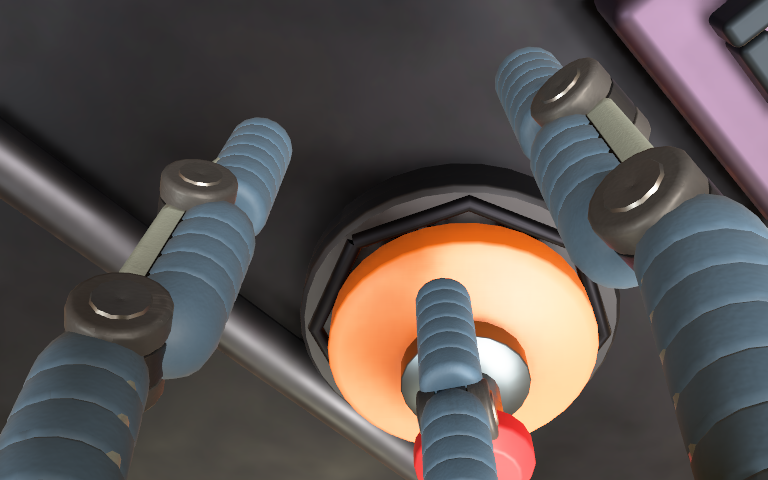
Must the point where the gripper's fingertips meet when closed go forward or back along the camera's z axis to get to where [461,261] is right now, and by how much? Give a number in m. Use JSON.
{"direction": "forward", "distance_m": 0.048}

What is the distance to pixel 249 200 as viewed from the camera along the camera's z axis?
139 mm

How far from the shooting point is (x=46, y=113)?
0.755ft

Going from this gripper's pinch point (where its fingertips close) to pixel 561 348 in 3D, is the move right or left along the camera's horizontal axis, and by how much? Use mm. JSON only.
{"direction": "right", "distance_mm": 55}

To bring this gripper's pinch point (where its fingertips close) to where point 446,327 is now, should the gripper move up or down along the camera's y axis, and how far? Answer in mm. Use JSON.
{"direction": "down", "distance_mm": 31}

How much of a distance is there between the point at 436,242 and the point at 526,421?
0.274 ft

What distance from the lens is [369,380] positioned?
0.793 feet

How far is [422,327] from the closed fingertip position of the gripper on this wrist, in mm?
35

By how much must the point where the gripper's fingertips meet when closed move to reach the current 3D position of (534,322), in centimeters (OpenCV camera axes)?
(4.4, 3.7, 5.9)

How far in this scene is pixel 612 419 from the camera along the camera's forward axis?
301 millimetres

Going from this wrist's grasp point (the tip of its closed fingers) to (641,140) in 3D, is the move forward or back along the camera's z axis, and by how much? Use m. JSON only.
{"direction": "back", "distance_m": 0.066}

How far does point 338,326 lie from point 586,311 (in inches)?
3.31

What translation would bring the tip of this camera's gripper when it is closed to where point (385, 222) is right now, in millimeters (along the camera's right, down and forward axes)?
(-6, 3, 62)

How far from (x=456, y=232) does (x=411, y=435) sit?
87mm

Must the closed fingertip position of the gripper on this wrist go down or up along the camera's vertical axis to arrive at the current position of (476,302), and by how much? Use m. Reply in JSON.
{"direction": "down", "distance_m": 0.029}

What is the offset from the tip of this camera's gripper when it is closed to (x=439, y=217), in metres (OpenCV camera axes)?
(0.012, 0.001, 0.057)

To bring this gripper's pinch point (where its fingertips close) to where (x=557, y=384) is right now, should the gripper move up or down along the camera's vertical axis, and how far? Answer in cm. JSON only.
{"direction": "down", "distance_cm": 6.1}

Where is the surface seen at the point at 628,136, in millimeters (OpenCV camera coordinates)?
(37, -16, 103)

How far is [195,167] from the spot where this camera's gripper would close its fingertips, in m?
0.055

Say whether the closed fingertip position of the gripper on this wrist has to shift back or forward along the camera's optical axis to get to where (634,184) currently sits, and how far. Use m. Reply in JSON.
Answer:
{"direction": "back", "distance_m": 0.080}
